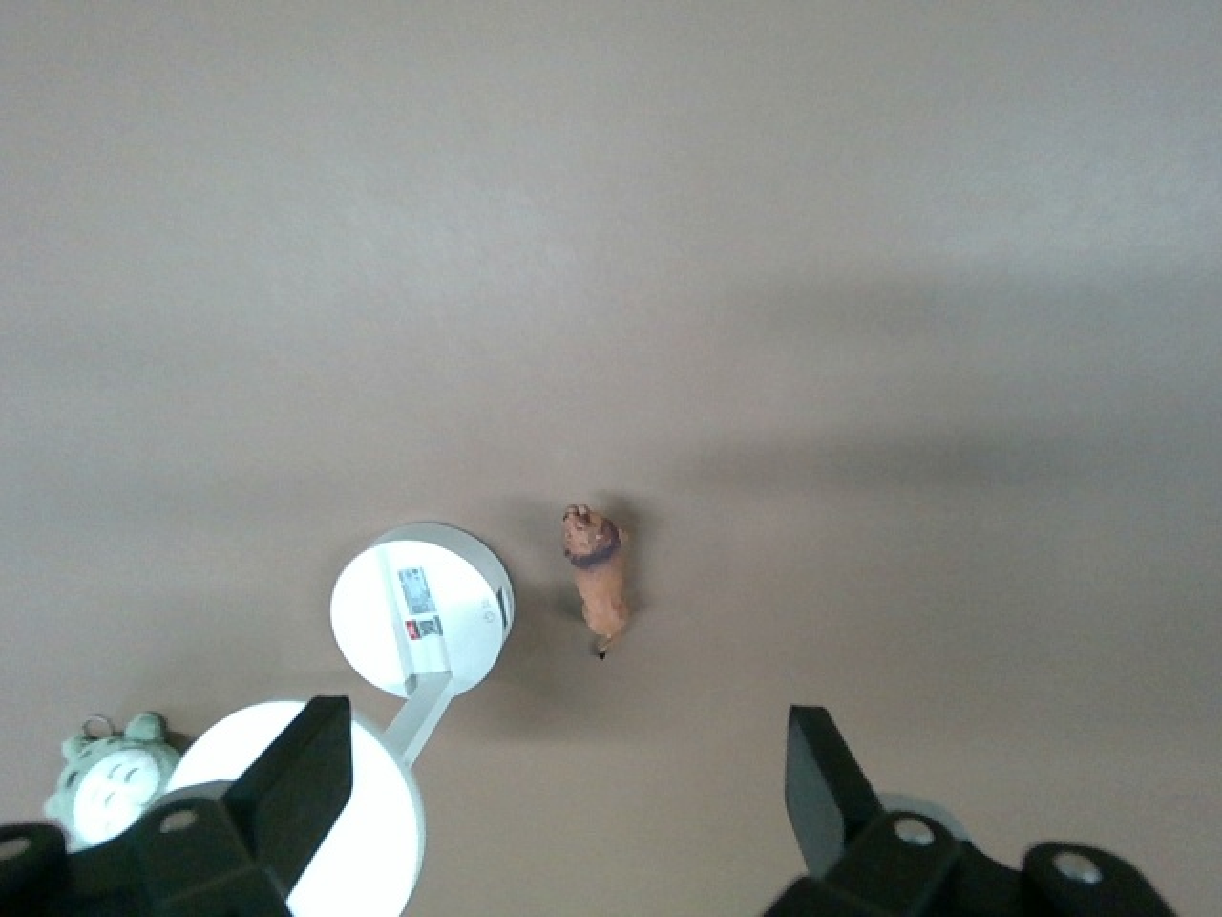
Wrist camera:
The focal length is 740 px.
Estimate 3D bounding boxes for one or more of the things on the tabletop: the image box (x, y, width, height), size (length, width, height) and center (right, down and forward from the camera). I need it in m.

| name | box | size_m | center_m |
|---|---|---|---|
| brown dog figurine | [563, 504, 67, 155] | [0.125, 0.032, 0.076] | [-0.004, 0.084, 0.473] |

